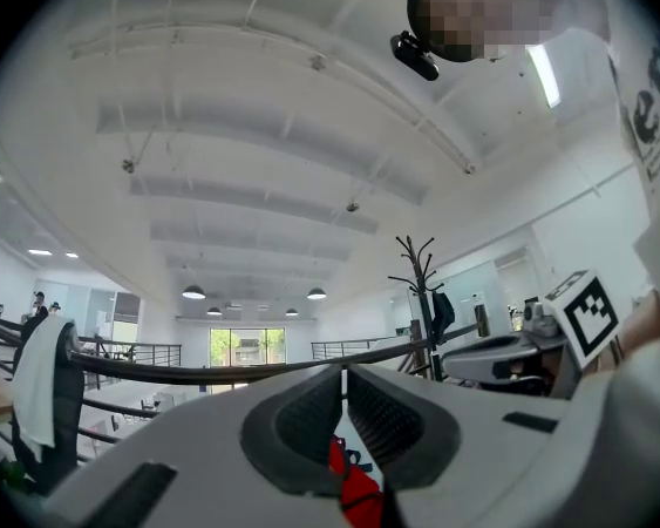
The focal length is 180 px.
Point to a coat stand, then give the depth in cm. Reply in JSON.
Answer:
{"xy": [421, 292], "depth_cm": 100.7}

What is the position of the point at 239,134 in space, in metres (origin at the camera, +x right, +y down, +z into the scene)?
(-1.218, -1.747, 1.965)

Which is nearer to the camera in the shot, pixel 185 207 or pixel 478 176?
pixel 478 176

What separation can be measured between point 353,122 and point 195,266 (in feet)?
18.274

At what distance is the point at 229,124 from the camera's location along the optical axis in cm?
187.7

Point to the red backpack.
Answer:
(361, 506)

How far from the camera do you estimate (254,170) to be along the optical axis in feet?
8.956

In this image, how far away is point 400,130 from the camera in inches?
82.98

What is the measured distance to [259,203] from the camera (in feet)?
11.102

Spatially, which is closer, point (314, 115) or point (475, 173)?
point (314, 115)

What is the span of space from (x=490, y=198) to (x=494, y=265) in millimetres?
2084

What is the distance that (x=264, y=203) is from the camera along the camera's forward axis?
3.429 m

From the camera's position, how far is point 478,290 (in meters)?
3.623

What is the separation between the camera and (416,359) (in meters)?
2.999

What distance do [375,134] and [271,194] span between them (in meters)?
2.154

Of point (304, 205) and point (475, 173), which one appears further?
point (304, 205)

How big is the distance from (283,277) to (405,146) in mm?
5057

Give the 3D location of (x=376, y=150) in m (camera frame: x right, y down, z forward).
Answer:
(0.714, -1.789, 2.475)

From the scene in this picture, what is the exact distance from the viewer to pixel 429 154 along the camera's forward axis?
242.0cm
